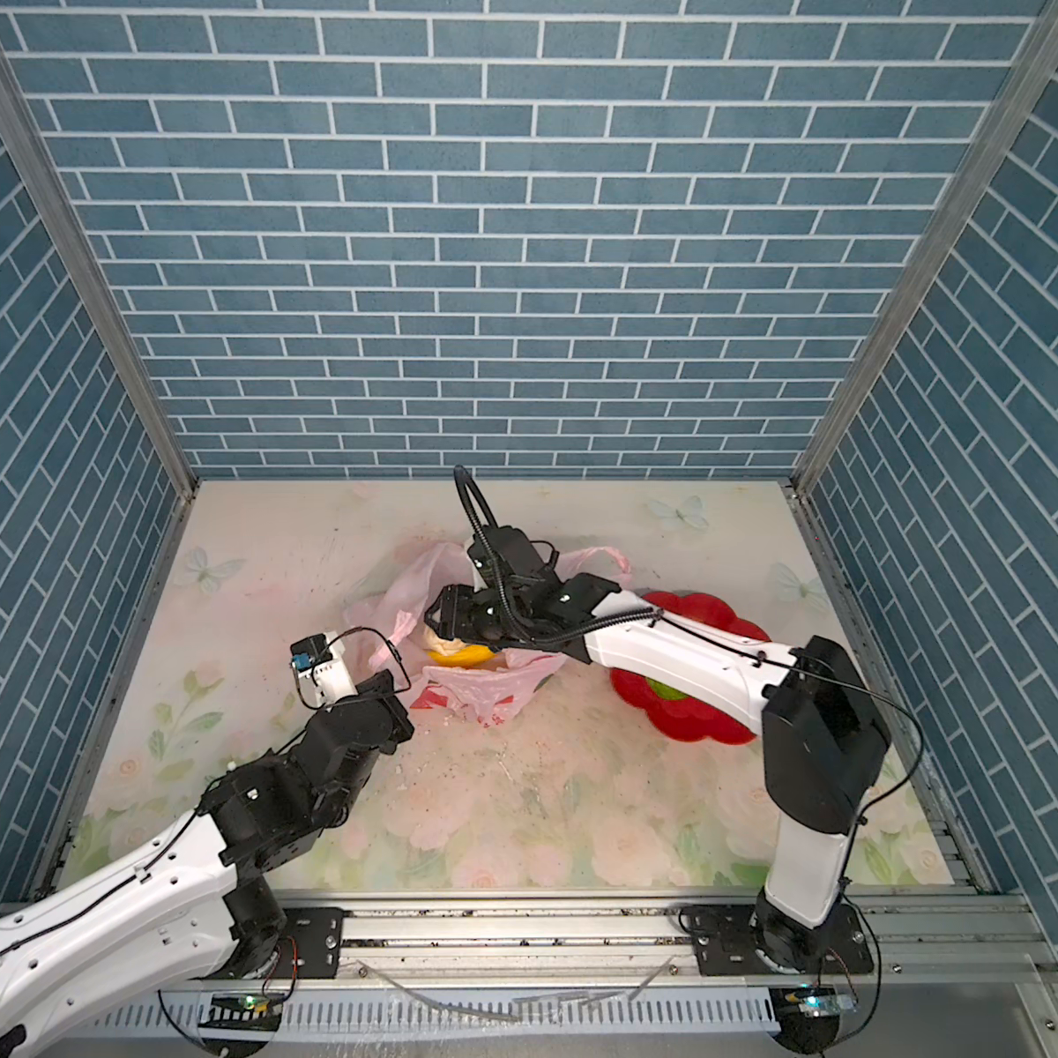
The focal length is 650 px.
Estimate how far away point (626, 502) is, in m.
1.216
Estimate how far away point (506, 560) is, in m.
0.661
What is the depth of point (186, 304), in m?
0.993
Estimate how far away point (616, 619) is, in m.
0.580
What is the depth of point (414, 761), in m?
0.894
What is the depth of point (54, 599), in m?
0.869
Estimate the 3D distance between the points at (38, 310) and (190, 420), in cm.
32.8
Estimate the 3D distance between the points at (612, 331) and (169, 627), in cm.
84.7
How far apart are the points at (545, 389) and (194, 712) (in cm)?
75.3
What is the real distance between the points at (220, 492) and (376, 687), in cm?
70.9
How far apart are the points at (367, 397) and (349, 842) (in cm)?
69.9
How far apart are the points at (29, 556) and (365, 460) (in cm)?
57.4
